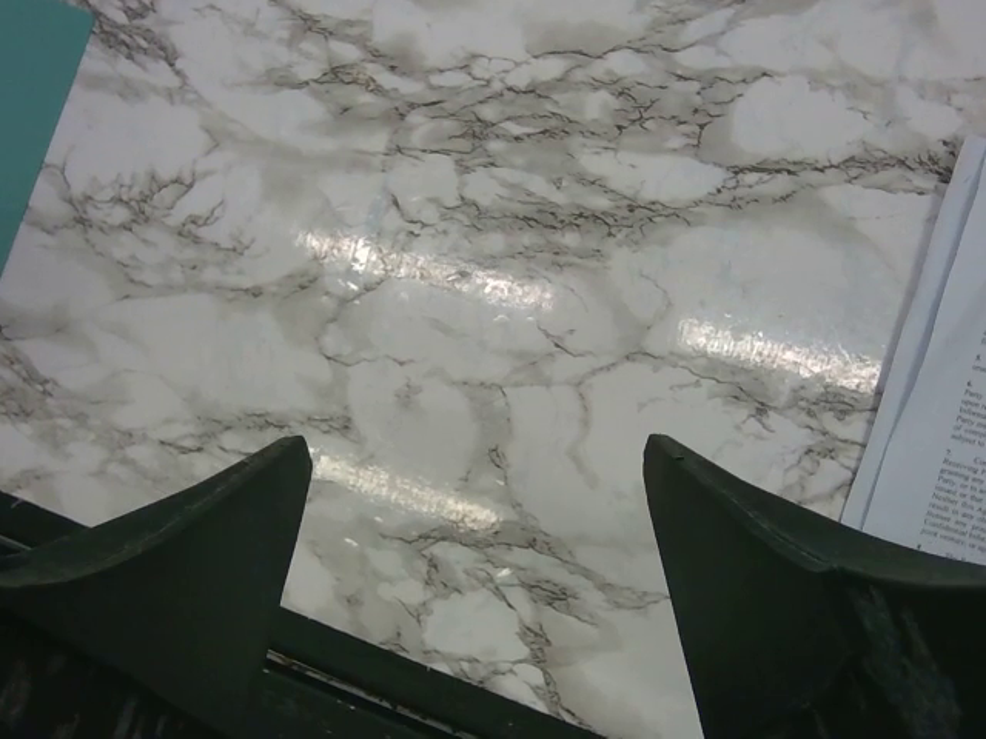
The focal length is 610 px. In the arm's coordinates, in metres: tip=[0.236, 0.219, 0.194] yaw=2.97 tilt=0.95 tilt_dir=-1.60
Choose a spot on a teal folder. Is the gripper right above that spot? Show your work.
Teal folder: pixel (42, 31)
Going straight down, the gripper lands at: (550, 431)
Offset right in the image: about -0.322 m
Offset up in the image: about 0.260 m
Image right, in the arm's axes = (cos(yaw), sin(yaw)) = (cos(2.97), sin(2.97)) = (-0.985, 0.171)
Image up, in the arm's axes = (-sin(yaw), cos(yaw)) = (-0.171, -0.985)
Move = offset right * image right + offset up * image up = -0.322 * (-0.985, 0.171) + 0.260 * (-0.171, -0.985) = (0.273, -0.311) m
Target = tip + move = (0.236, 0.219) + (0.273, -0.311) = (0.509, -0.092) m
Length of the move = sqrt(0.273^2 + (-0.311)^2) = 0.414 m
Lined up (within 0.02 m)? 0.414 >= 0.02, so no
